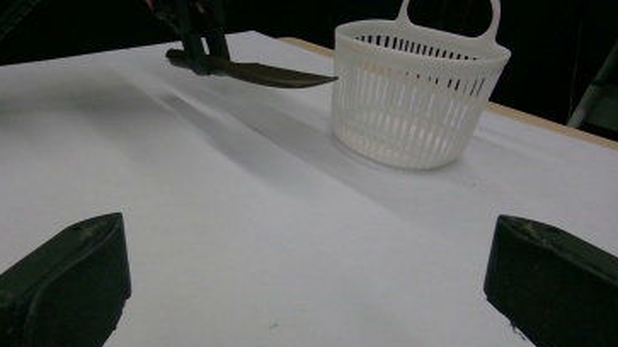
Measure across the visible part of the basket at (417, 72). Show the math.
True size ≈ 12.1 cm
Edges: (336, 84), (494, 84)
Size in the image = 494 − 336 = 158 px
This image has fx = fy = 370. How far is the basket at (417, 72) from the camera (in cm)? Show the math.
Depth = focal length × true size ÷ size in the image = 370 × 12.1 ÷ 158 = 28.3 cm
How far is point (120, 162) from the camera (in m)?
0.315
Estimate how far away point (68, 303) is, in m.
0.063
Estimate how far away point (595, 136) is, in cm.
40.5
